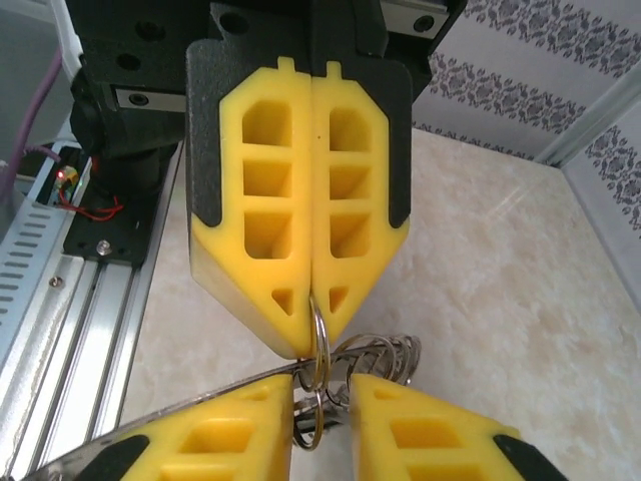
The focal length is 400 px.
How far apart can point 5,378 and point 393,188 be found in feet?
1.132

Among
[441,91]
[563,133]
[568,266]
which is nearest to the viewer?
[568,266]

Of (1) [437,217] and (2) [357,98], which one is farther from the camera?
(1) [437,217]

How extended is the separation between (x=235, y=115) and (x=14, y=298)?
0.351 metres

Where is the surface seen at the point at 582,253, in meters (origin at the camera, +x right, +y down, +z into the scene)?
(0.435, 0.014, 0.649)

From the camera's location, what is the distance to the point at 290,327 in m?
0.086

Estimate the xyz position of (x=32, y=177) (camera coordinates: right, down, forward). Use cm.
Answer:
(-29.1, -6.8, 39.4)

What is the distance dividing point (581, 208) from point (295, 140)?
81.4 cm

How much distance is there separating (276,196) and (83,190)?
15.43 inches

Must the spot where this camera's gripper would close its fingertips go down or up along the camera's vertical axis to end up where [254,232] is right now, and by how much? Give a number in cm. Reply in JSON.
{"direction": "up", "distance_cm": 3.8}

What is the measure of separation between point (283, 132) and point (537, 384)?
0.499m

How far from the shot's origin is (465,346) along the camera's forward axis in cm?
45.9

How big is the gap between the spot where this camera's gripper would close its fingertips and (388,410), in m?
0.024

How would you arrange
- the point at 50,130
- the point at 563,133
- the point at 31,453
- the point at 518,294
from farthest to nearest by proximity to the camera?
the point at 563,133 → the point at 518,294 → the point at 50,130 → the point at 31,453

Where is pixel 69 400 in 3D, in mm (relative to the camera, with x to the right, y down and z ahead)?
(-194, 120, 300)

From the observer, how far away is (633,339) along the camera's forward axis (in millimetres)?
569

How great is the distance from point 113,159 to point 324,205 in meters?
0.332

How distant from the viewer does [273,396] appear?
7.9cm

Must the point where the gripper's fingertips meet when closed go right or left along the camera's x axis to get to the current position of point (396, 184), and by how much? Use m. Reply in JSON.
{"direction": "right", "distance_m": 0.017}

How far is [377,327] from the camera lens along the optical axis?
0.433m

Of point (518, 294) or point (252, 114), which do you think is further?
point (518, 294)

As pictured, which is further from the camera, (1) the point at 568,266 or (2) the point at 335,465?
(1) the point at 568,266

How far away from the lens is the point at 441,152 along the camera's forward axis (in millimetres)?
673

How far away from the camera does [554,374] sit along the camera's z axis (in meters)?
0.481

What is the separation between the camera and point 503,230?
608mm

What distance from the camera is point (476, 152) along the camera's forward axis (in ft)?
2.342

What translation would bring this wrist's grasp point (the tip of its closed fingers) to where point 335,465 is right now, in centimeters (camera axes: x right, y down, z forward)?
(1.2, 15.6, 24.6)
